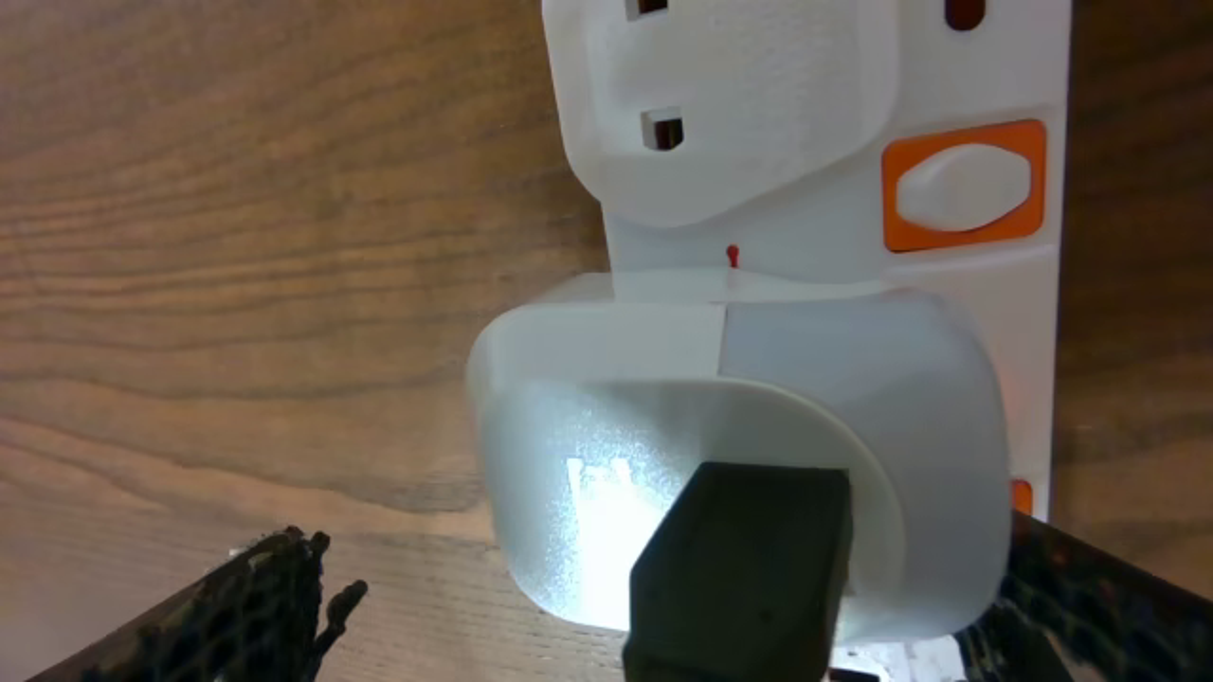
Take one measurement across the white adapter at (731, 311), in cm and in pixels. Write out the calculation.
True span ≈ 7.4 cm
Edge pixels: (532, 302), (1055, 326)
Span in the image = √((1055 - 532)² + (326 - 302)²) = 524 px
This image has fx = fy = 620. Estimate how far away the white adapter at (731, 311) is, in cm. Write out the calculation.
Depth = focal length × true span / span in the image = 620 × 7.4 / 524 = 8.8 cm
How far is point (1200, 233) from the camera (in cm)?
9.4
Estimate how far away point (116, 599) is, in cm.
26.3
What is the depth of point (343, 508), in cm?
18.9
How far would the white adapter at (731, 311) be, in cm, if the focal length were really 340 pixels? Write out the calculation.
Depth = focal length × true span / span in the image = 340 × 7.4 / 524 = 4.8 cm
